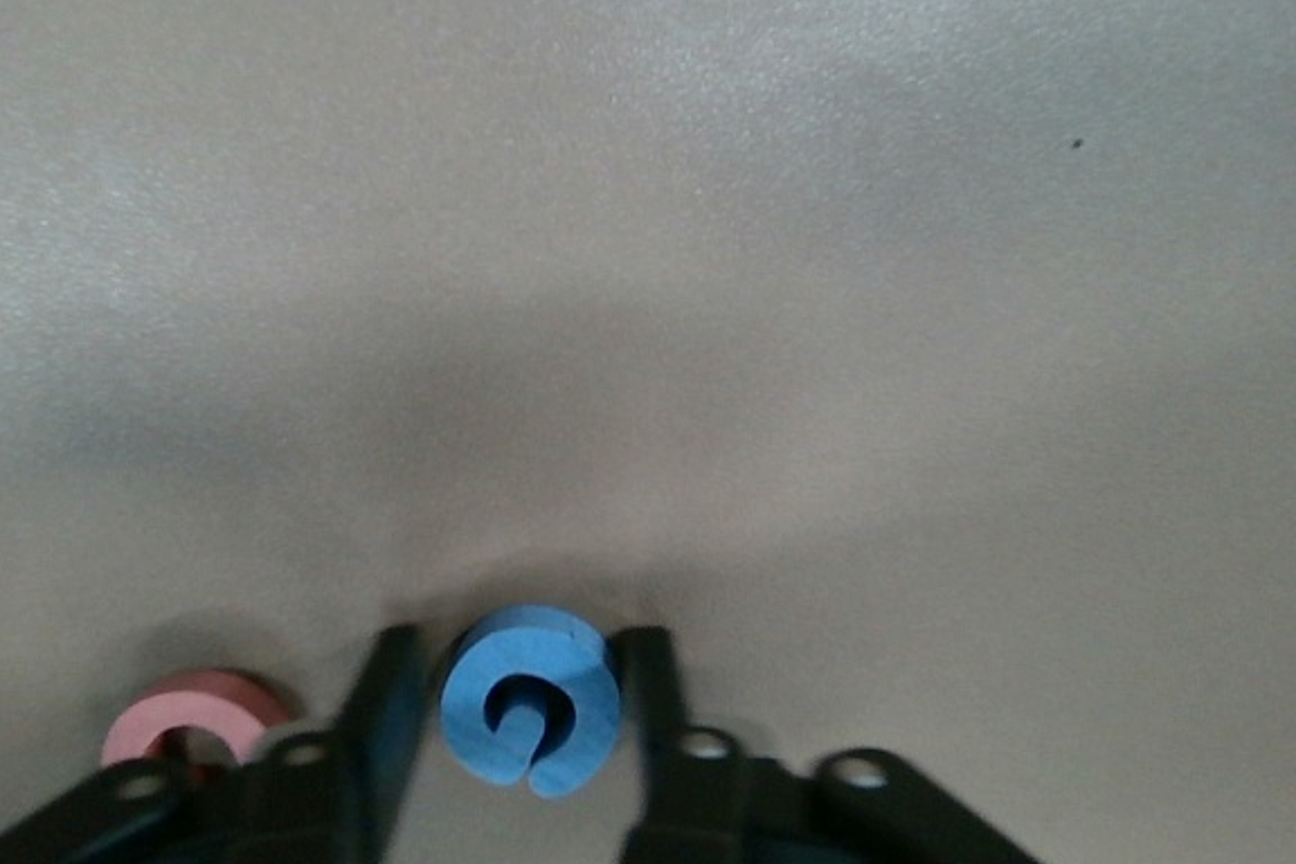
* **the curled blue letter at pixel (x=529, y=700) width across:** 30 mm
* **measured depth of the pink-red curved letter at pixel (x=201, y=714):** 148 mm
